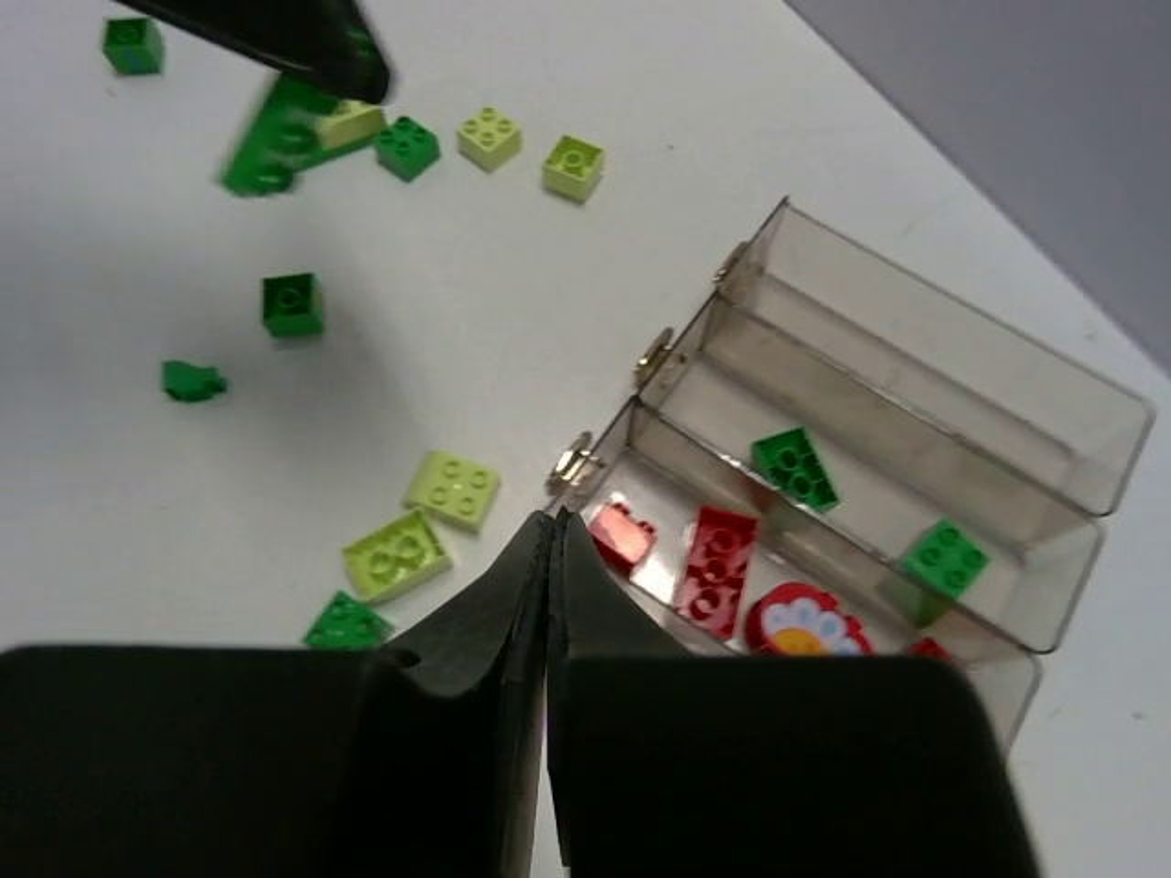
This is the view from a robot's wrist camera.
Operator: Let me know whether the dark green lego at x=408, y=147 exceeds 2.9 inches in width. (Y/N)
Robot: N
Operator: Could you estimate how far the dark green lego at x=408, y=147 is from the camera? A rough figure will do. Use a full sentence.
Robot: From where the picture was taken, the dark green lego at x=408, y=147 is about 19 inches away.
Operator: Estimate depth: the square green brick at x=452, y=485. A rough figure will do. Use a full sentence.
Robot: The square green brick at x=452, y=485 lies at roughly 15 inches from the camera.
